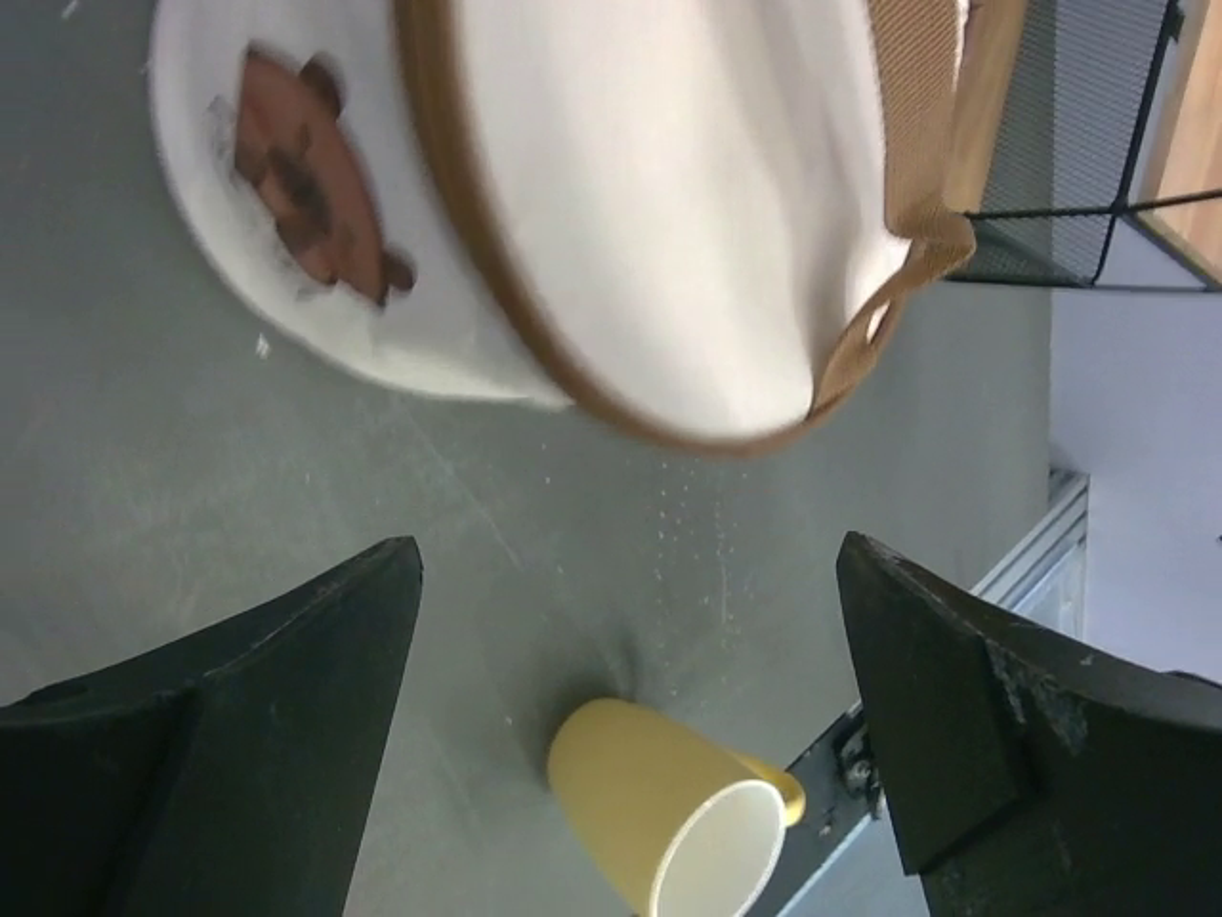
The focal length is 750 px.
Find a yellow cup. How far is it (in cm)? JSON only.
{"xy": [680, 820], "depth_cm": 30.9}
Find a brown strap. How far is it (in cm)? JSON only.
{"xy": [913, 29], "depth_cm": 15.9}
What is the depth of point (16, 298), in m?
0.22
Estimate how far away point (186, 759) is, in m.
0.07
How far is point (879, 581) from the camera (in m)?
0.13
